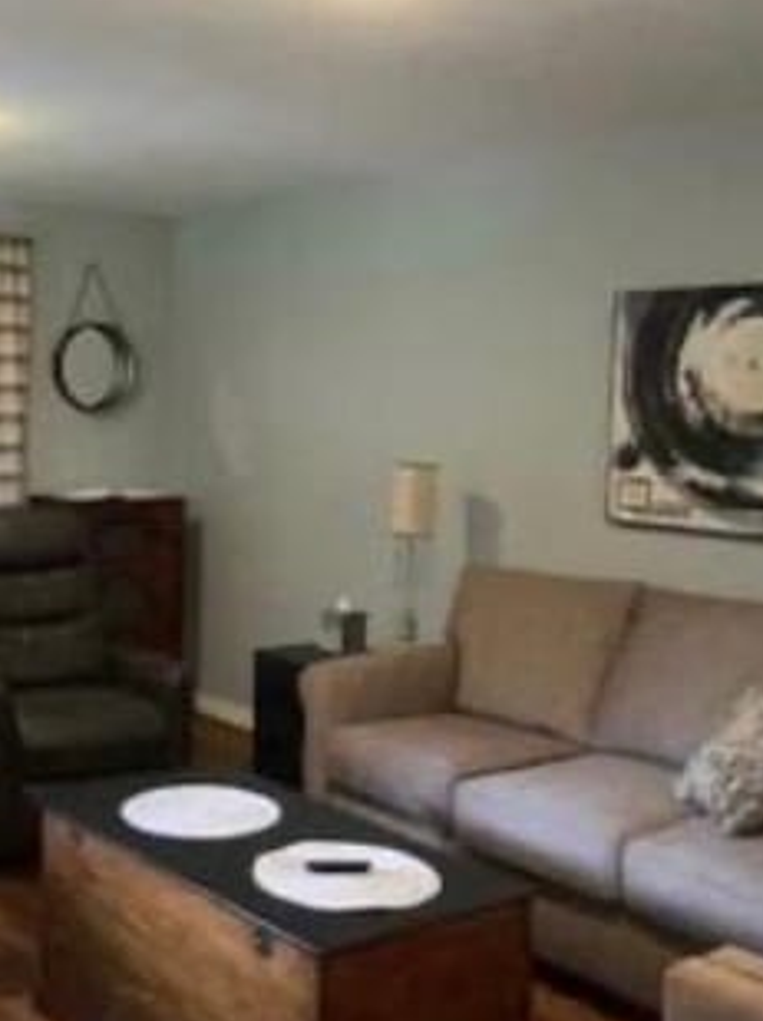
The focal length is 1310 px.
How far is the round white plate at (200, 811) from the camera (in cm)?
288.5
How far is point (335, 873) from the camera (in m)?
2.496
